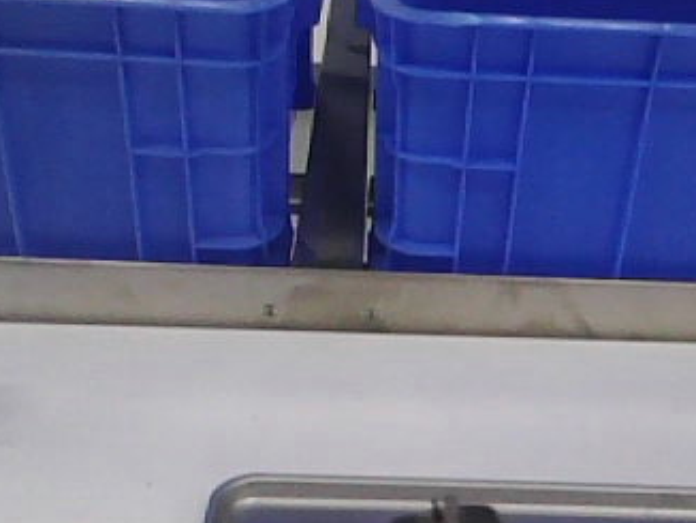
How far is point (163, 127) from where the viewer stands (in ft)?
1.81

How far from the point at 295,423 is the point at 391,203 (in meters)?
0.14

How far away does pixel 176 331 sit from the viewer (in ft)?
1.93

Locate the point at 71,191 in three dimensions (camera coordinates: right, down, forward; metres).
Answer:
(-0.146, -0.037, 0.575)

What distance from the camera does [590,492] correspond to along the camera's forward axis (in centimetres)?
44.1

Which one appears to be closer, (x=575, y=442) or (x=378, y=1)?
(x=575, y=442)

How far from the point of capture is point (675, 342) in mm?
589

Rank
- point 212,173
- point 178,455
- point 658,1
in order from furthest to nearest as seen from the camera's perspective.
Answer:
point 658,1 → point 212,173 → point 178,455

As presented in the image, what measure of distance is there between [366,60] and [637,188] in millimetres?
356

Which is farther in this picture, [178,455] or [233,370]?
[233,370]

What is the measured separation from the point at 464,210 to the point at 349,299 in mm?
82

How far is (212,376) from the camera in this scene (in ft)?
1.79

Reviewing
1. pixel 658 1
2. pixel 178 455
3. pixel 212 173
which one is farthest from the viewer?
pixel 658 1

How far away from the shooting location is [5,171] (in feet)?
1.86

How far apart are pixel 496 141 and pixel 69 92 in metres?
0.22

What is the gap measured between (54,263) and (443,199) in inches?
8.44

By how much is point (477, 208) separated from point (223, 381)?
0.17 m

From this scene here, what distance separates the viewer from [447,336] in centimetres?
58.9

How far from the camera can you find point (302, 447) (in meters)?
0.49

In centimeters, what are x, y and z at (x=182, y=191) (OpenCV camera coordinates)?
(-8.8, -3.7, 57.2)

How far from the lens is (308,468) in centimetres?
47.1

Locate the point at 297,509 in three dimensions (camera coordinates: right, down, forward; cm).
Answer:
(-2.1, 10.4, 44.1)
